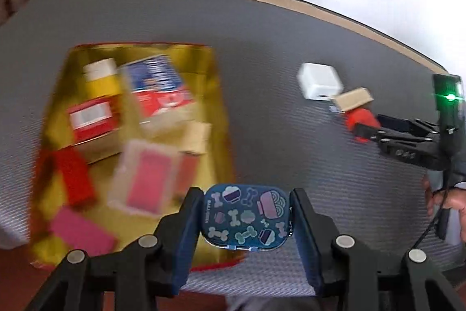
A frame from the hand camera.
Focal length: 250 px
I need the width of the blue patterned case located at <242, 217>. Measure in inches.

1.5

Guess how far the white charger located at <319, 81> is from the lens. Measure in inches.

12.9

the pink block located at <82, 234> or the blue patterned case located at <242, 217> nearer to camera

blue patterned case

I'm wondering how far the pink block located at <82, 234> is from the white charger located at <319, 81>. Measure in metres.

0.328

